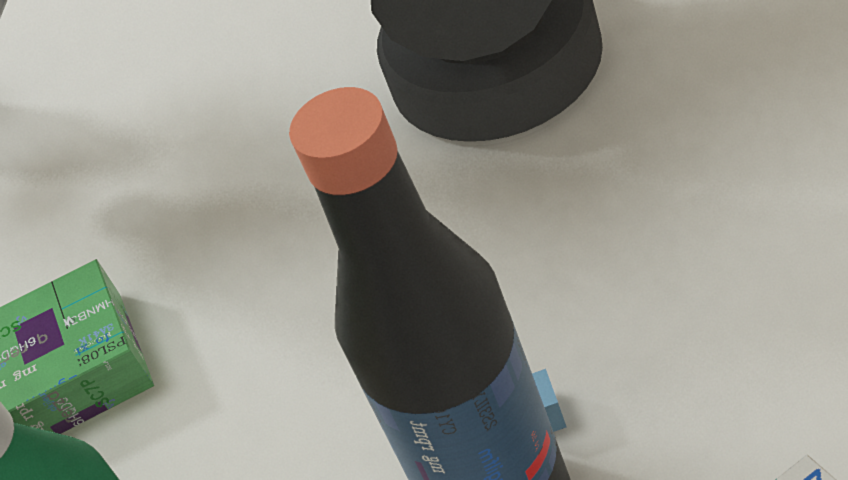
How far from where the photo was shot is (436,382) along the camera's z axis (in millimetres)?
531

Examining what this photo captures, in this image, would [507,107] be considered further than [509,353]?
Yes

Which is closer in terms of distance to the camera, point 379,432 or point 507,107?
point 379,432

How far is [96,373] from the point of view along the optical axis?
0.721 metres

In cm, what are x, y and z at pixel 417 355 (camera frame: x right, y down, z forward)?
(-0.2, 3.9, 52.3)

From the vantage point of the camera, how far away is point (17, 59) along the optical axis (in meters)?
0.943

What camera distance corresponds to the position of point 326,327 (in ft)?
2.419

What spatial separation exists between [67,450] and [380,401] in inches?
4.30

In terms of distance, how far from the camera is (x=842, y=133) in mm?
730

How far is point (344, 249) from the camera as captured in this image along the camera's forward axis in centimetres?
50.8

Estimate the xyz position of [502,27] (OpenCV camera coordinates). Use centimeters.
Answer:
(3.7, -10.1, 74.3)

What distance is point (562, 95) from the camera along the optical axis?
2.551 feet

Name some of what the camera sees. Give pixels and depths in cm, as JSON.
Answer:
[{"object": "bottle", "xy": [420, 310], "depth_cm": 51.6}]

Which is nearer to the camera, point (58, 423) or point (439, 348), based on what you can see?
point (439, 348)

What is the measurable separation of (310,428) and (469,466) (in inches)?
5.83

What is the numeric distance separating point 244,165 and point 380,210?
348 millimetres

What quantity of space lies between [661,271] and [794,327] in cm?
6.8

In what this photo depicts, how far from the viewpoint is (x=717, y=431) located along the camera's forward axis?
64.3 cm
